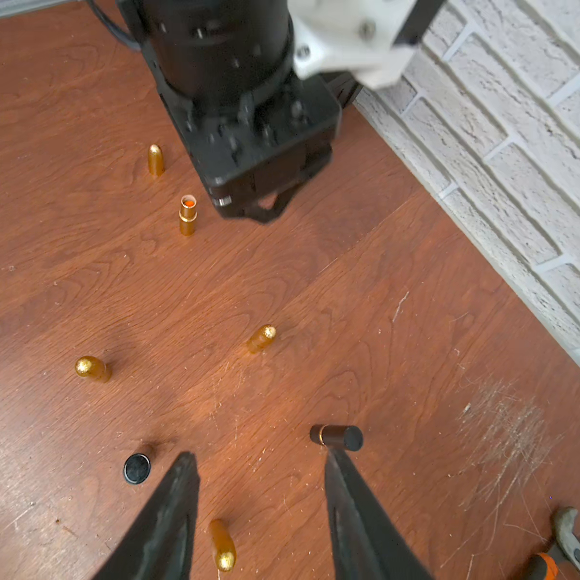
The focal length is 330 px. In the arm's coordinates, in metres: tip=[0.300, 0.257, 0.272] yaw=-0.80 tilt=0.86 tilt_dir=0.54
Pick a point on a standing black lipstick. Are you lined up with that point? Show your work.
Standing black lipstick: pixel (337, 437)
Where the gripper would land if it went straight down: (200, 434)
Offset right in the picture ≈ 0.120 m
Offset up in the picture ≈ 0.000 m
Picture right, in the arm's axes = (cos(yaw), sin(yaw)) = (cos(-0.80), sin(-0.80)) = (0.697, -0.717)
Picture up, in the arm's axes = (-sin(yaw), cos(yaw)) = (0.717, 0.697)
Move = offset right × picture right + offset up × picture up = 0.120 × (0.697, -0.717) + 0.000 × (0.717, 0.697) = (0.084, -0.086) m
New position = tip + move = (0.300, 0.257) + (0.084, -0.086) = (0.384, 0.171) m
Length of the move = √(0.084² + (-0.086)²) = 0.120 m
Lined up (within 0.02 m)? 0.120 ≥ 0.02, so no
